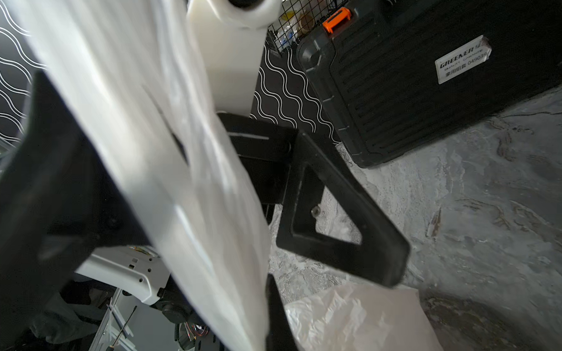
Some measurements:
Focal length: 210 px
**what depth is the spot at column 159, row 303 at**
36.4 cm

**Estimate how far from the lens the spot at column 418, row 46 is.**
32.3 cm

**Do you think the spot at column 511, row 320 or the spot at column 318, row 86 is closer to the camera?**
The spot at column 511, row 320

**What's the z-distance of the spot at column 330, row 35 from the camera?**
31.8 cm

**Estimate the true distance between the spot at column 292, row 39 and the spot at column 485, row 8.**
26.5 cm

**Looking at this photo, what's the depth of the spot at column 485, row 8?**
29.6 cm

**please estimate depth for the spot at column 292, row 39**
37.6 cm

